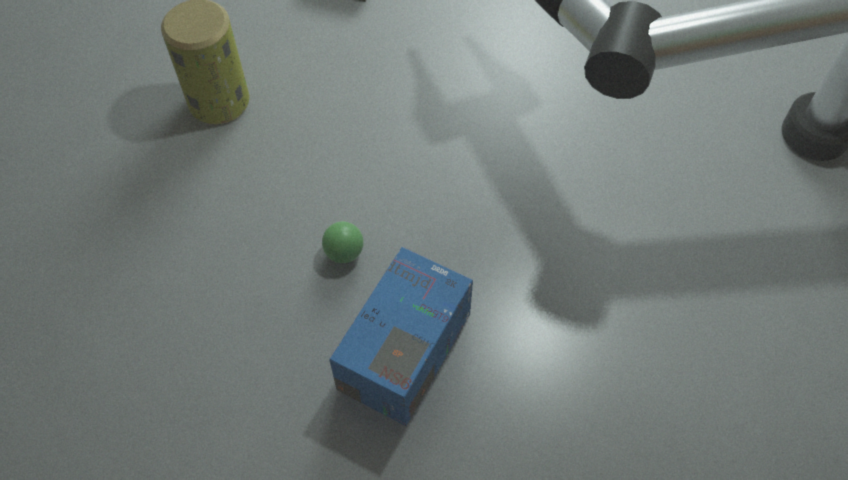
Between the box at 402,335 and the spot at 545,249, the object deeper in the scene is the spot at 545,249.
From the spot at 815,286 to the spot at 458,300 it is 35cm.
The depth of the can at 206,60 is 87cm.
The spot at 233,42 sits 89cm from the camera.
